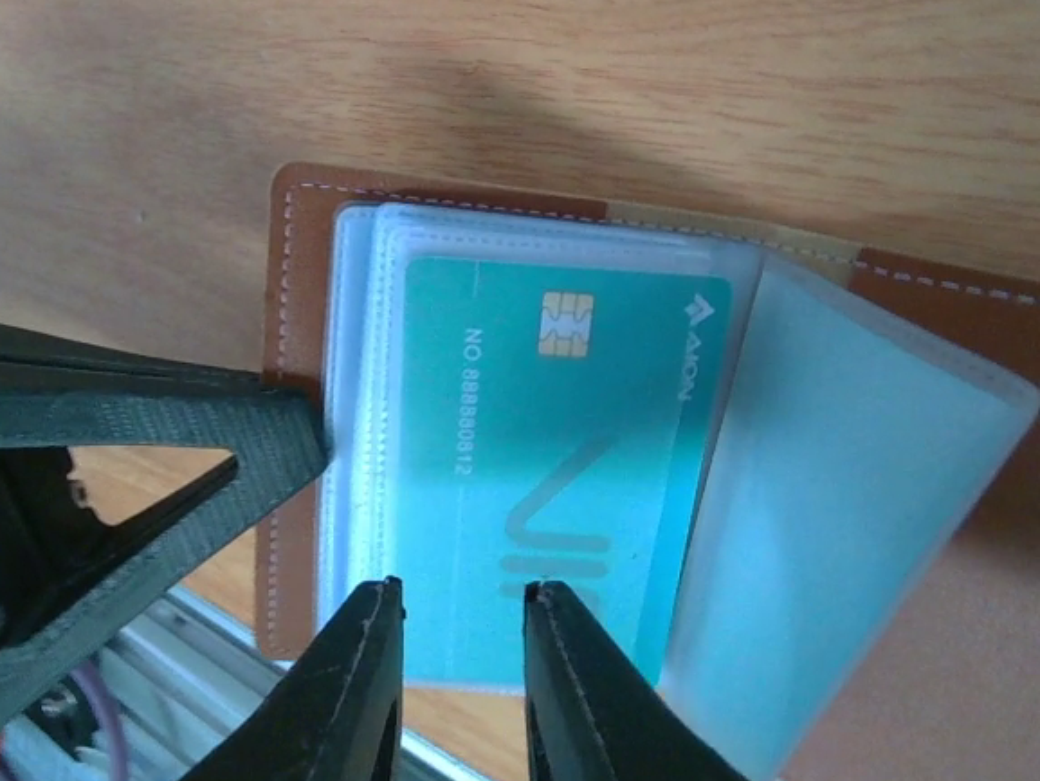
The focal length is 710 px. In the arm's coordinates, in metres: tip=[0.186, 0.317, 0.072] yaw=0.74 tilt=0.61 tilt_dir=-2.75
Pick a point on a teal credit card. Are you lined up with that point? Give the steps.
Teal credit card: at (561, 388)
Where the gripper would land if lowered straight down: (578, 515)
Gap right in the image: about -0.003 m
Gap up in the image: about 0.023 m
Image right, in the arm's axes = (cos(yaw), sin(yaw)) = (cos(0.74), sin(0.74)) = (0.738, 0.674)
Image up, in the arm's axes = (-sin(yaw), cos(yaw)) = (-0.674, 0.738)
Move = gap right * image right + gap up * image up = -0.003 * (0.738, 0.674) + 0.023 * (-0.674, 0.738) = (-0.018, 0.015) m
Goal = tip + move = (0.186, 0.317) + (-0.018, 0.015) = (0.168, 0.332) m
Length of the move = sqrt((-0.018)^2 + 0.015^2) = 0.023 m
Lined up (within 0.02 m)? 0.023 >= 0.02, so no
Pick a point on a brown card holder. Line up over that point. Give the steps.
Brown card holder: at (945, 691)
Where the gripper would land if lowered straight down: (578, 515)
Gap right in the image: about 0.059 m
Gap up in the image: about -0.029 m
Image right, in the arm's axes = (cos(yaw), sin(yaw)) = (cos(0.74), sin(0.74)) = (0.738, 0.674)
Image up, in the arm's axes = (-sin(yaw), cos(yaw)) = (-0.674, 0.738)
Move = gap right * image right + gap up * image up = 0.059 * (0.738, 0.674) + (-0.029) * (-0.674, 0.738) = (0.063, 0.018) m
Goal = tip + move = (0.186, 0.317) + (0.063, 0.018) = (0.249, 0.335) m
Length of the move = sqrt(0.063^2 + 0.018^2) = 0.066 m
Lined up before moving (within 0.02 m)? 0.066 >= 0.02, so no
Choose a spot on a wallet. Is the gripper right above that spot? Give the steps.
Wallet: at (842, 480)
Where the gripper would land if lowered straight down: (578, 515)
Gap right in the image: about 0.040 m
Gap up in the image: about 0.017 m
Image right, in the arm's axes = (cos(yaw), sin(yaw)) = (cos(0.74), sin(0.74)) = (0.738, 0.674)
Image up, in the arm's axes = (-sin(yaw), cos(yaw)) = (-0.674, 0.738)
Move = gap right * image right + gap up * image up = 0.040 * (0.738, 0.674) + 0.017 * (-0.674, 0.738) = (0.018, 0.040) m
Goal = tip + move = (0.186, 0.317) + (0.018, 0.040) = (0.204, 0.357) m
Length of the move = sqrt(0.018^2 + 0.040^2) = 0.044 m
Lined up (within 0.02 m)? 0.044 >= 0.02, so no
